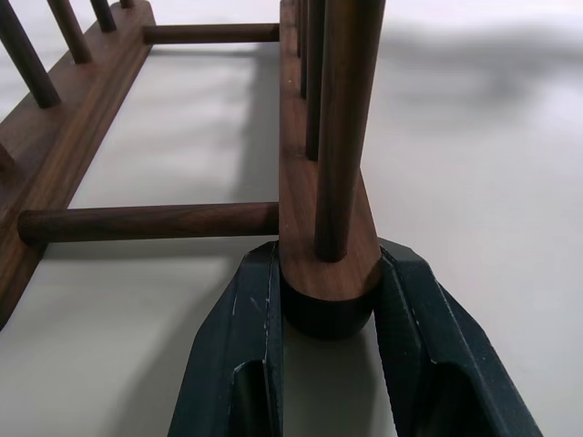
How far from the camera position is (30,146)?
12.8 cm

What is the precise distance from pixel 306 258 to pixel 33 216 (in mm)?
86

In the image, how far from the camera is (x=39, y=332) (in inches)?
4.00

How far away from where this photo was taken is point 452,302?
0.225 feet

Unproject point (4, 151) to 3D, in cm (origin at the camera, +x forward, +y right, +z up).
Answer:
(11.9, -9.6, 2.2)

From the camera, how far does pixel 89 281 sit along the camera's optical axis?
0.11 m

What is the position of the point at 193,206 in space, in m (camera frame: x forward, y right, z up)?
(0.110, -0.030, 0.004)

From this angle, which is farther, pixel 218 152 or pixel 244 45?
pixel 244 45

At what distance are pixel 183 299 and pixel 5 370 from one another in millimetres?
48

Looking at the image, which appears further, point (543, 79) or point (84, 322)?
point (543, 79)

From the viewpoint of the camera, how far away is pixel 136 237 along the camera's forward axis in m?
0.11

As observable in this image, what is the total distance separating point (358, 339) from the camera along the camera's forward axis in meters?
0.10

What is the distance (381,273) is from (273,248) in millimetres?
26

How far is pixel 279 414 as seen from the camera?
0.07 m

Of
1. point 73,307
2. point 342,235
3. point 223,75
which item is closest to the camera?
point 342,235

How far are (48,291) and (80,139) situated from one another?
6.4cm

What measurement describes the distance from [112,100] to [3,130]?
0.186ft

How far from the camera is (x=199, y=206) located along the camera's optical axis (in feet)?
0.36

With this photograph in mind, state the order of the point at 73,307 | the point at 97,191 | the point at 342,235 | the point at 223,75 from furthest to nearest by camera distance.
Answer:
the point at 223,75
the point at 97,191
the point at 73,307
the point at 342,235

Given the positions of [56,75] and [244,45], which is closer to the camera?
[56,75]

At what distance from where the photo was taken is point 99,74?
16.4cm

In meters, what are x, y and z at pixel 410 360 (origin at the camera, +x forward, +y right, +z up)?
(0.065, 0.021, -0.026)

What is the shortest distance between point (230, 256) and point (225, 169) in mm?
47
